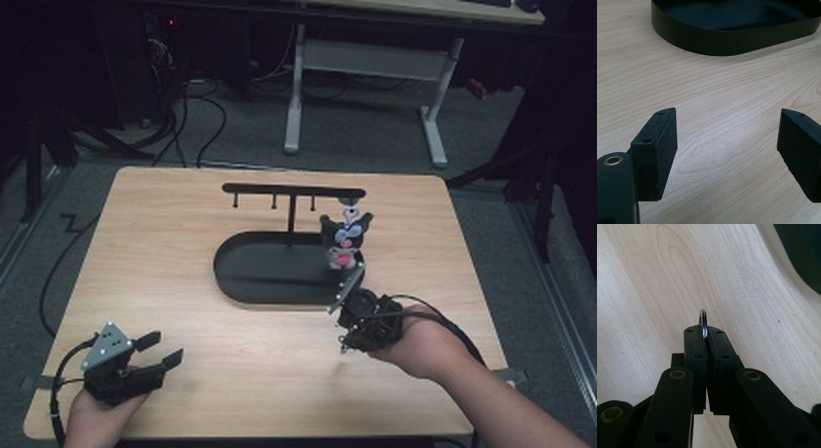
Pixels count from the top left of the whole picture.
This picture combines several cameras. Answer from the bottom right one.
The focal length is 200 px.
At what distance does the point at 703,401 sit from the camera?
8.1 cm

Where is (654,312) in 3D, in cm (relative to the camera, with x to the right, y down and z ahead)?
(-5.0, -2.2, 18.1)

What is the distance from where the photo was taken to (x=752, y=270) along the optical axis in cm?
19.0

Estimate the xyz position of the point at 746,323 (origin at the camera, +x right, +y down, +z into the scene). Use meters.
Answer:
(0.034, -0.012, 0.193)

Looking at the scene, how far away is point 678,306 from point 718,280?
4.3 centimetres

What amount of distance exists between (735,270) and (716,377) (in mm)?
133

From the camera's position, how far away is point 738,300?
19.0 cm

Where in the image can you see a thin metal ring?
(703, 319)

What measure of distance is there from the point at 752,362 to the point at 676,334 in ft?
0.251

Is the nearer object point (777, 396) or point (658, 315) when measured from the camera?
point (777, 396)

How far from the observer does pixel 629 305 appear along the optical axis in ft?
0.581

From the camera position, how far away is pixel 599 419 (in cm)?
5.2

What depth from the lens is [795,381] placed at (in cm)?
20.4

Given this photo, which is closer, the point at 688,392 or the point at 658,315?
the point at 688,392

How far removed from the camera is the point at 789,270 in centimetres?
19.4

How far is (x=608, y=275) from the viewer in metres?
0.173

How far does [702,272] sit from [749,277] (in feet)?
0.144
